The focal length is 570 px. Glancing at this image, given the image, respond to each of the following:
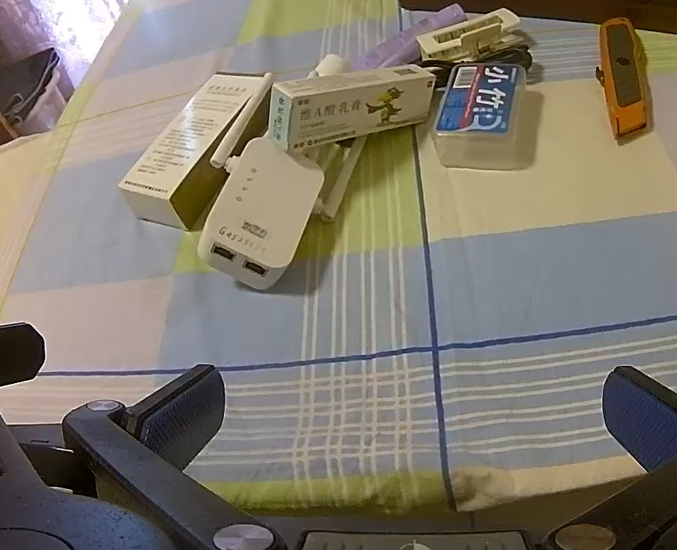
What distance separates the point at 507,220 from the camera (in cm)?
35.1

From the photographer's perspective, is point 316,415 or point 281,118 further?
point 281,118

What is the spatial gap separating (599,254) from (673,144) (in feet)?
0.37

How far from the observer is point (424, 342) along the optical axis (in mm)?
318

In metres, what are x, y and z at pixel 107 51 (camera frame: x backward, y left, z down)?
(-0.652, 0.296, -0.270)

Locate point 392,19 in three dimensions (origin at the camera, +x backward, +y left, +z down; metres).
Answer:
(-0.531, -0.049, -0.250)

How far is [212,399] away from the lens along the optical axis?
0.12 metres

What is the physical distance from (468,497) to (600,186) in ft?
0.69

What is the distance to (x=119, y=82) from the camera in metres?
0.59

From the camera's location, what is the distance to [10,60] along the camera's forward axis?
72.34 inches

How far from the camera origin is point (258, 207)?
0.35m

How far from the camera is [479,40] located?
42.1 centimetres

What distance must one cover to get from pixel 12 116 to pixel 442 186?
5.674 feet

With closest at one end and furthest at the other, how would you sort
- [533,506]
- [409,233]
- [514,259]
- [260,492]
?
[533,506] < [260,492] < [514,259] < [409,233]

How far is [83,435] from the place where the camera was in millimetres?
83

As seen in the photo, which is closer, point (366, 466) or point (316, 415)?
point (366, 466)

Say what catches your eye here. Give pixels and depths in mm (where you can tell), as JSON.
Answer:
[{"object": "checked tablecloth", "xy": [572, 270], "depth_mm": 317}, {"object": "tall white carton", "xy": [182, 153], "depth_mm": 421}, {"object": "white clip", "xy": [468, 33], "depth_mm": 414}, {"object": "white router", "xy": [257, 217], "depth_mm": 348}, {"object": "orange utility knife", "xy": [624, 88], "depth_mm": 365}, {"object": "clear blue-labelled case", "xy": [483, 115]}]

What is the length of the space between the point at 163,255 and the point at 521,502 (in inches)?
11.49
